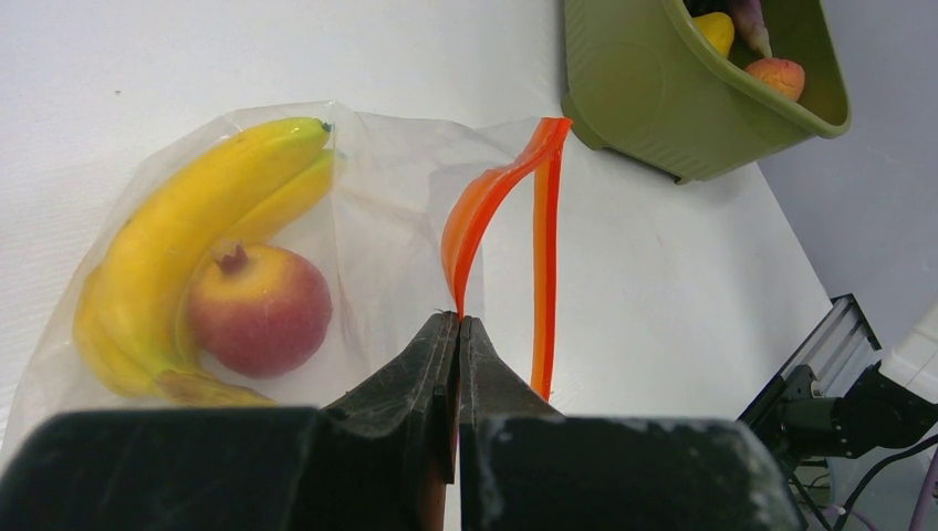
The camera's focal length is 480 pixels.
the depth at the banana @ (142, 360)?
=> Approximately 217 mm.
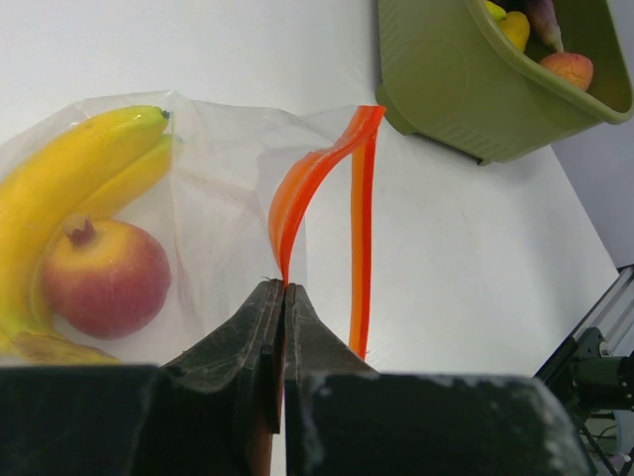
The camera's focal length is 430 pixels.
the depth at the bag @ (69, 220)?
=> Approximately 250 mm.
